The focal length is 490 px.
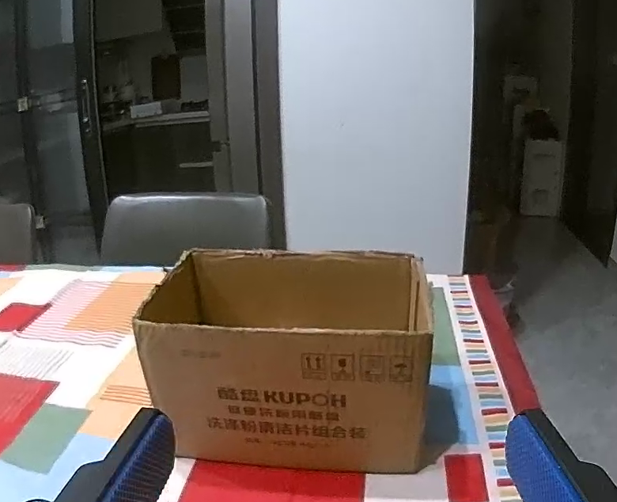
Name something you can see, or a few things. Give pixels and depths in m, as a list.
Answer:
- box (290, 360): 0.353 m

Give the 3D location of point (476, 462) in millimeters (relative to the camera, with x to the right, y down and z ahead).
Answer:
(151, 191, 395)

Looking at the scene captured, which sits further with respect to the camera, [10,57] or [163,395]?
[10,57]

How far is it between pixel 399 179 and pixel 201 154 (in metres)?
2.381

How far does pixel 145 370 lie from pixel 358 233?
1.266m

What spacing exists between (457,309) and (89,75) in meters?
1.582

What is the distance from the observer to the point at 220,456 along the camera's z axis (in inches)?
16.14

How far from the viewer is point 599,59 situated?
257.8cm

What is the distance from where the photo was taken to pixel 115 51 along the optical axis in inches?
146.94

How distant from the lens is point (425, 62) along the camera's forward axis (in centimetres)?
137.1

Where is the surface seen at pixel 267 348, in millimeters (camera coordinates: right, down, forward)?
(-30, 71, 352)

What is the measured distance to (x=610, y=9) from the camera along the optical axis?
2.303 meters

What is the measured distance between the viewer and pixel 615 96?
2382 mm

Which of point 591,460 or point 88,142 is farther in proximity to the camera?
point 88,142

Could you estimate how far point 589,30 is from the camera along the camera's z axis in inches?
105.16

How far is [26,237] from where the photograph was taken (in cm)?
95.4

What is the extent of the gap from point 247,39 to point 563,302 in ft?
6.098

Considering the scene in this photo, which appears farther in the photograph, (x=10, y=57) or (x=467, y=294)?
(x=10, y=57)
